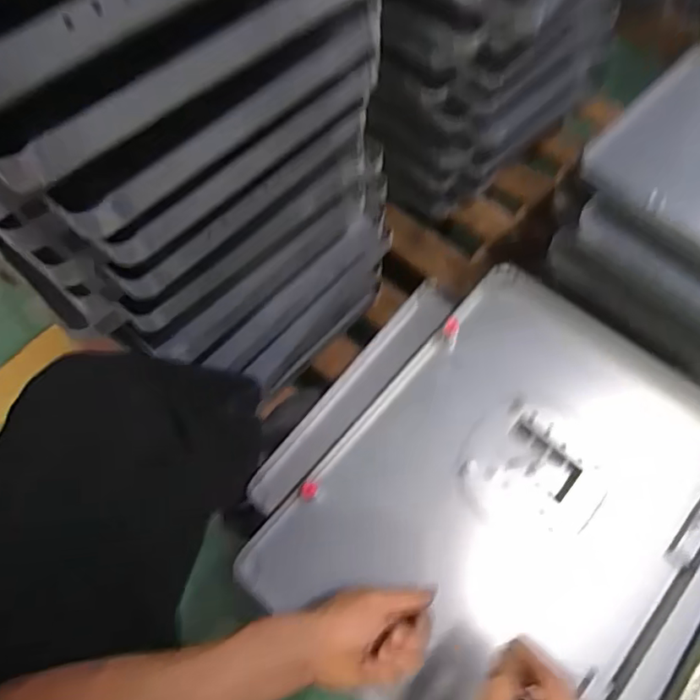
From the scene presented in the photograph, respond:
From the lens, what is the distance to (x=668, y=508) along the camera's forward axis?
53.5cm

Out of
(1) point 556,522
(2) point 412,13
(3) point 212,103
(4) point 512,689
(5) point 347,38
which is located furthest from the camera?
(2) point 412,13

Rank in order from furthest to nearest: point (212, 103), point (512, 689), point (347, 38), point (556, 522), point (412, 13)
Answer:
point (412, 13) > point (556, 522) > point (347, 38) > point (212, 103) > point (512, 689)

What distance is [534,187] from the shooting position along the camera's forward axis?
43.51 inches

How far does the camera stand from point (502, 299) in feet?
2.108

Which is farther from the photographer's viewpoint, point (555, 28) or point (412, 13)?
point (555, 28)

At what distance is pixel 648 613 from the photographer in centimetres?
49.9

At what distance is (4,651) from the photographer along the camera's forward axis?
0.433 meters

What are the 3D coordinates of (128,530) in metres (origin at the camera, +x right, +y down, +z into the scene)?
(-0.198, 0.163, 0.486)

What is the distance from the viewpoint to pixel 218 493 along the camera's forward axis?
516 millimetres

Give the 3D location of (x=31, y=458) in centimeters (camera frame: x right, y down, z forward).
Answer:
(-25.1, 8.7, 43.4)

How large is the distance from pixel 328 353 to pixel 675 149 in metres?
0.592

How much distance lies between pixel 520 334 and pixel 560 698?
0.376m

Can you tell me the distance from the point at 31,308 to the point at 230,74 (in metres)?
0.996

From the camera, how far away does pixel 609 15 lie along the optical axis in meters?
0.952

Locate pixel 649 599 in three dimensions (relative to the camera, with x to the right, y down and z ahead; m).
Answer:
(0.293, 0.244, 0.503)

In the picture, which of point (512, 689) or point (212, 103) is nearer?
point (512, 689)

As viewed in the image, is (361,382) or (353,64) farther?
(361,382)

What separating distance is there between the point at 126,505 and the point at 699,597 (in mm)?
565

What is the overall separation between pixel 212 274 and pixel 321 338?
29.7 centimetres

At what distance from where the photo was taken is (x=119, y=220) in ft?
1.419

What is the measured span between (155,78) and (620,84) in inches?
41.02

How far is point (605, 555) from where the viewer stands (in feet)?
1.737
